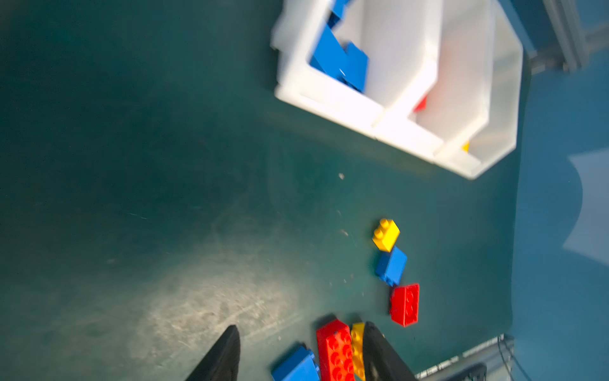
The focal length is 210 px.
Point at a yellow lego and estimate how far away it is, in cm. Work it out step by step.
Position in the image: (388, 232)
Edge pixels: (379, 248), (392, 220)
Size in pixels = sqrt((392 - 379)^2 + (248 - 220)^2) = 31 px
Actual size: about 3.6 cm
Depth = focal length * actual size / size in pixels = 210 * 3.6 / 31 = 24.4 cm
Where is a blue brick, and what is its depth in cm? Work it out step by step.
Position in the image: (392, 262)
Edge pixels: (378, 261), (403, 269)
Size in pixels = sqrt((403 - 378)^2 + (269 - 261)^2) = 26 px
Actual size: about 3.5 cm
Depth = focal length * actual size / size in pixels = 210 * 3.5 / 26 = 28.3 cm
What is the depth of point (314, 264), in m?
0.225
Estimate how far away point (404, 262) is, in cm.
28.3
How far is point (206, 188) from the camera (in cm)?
16.8
